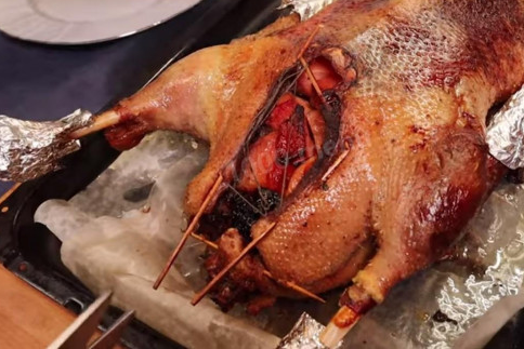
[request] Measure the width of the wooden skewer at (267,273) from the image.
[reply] 0.3 cm
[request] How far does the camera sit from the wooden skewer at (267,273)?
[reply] 51.1 cm
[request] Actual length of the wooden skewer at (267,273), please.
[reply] 9.1 cm
